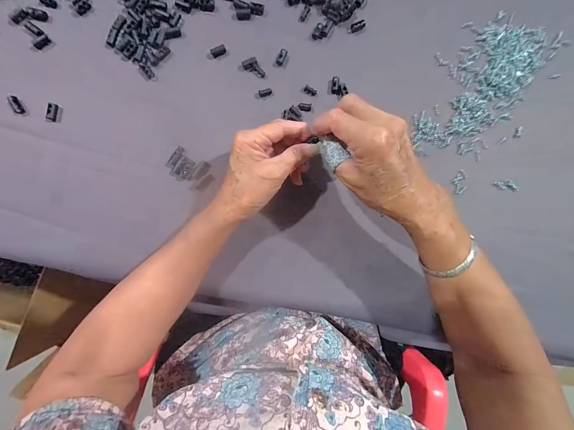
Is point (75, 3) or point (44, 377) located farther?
point (75, 3)

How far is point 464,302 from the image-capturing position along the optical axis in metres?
0.252

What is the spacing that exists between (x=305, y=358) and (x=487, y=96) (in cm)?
41.7

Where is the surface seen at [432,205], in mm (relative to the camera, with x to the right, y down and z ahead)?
(130, -8, 225)

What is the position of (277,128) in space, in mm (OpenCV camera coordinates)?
(-10, -87, 257)

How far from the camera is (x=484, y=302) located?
0.246 metres

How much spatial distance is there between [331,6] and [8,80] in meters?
0.398

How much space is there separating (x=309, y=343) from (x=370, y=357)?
145 millimetres

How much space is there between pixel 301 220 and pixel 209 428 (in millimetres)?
215

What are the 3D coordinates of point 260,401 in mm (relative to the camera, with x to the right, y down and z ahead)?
(-22, 159, 216)

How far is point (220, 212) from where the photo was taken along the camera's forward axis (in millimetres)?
255

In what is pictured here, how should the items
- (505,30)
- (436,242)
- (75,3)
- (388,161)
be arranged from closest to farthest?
(388,161)
(436,242)
(75,3)
(505,30)

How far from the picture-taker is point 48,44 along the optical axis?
0.987 feet

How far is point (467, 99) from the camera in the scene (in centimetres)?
34.3

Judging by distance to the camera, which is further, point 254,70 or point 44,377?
point 254,70

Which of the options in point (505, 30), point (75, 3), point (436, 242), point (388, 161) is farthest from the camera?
point (505, 30)

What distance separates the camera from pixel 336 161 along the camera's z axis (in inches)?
9.55

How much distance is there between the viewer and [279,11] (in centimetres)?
32.5

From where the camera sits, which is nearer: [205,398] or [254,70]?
[205,398]

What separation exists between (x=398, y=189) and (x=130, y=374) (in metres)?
0.317

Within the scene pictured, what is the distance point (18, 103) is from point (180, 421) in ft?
1.258

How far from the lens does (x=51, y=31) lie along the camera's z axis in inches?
11.96

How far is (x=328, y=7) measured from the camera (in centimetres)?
32.7
